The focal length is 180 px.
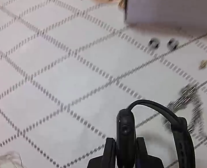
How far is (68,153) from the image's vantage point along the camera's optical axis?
0.181 meters

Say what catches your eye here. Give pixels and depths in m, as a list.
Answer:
- round counter (53, 80): 0.211 m
- black watch (125, 131): 0.108 m

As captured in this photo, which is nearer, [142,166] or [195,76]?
[142,166]

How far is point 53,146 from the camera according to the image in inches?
7.26

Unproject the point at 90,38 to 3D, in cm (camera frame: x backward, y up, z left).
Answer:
(-22.8, 6.0, 1.7)

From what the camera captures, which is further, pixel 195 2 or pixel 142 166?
pixel 195 2

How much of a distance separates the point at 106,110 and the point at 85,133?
0.035 meters

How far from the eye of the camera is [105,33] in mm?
230

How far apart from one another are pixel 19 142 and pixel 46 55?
11.4cm

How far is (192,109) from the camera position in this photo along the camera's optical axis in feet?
0.623

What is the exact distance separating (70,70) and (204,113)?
0.173 meters

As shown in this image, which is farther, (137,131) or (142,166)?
(137,131)

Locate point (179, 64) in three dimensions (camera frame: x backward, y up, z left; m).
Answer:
(-0.210, 0.026, -0.096)

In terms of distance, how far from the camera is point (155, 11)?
20.6 centimetres

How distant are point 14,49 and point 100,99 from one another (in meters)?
0.148

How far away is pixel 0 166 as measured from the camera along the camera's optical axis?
0.581ft

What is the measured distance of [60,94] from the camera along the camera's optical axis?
205 millimetres

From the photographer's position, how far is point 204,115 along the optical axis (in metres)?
0.186
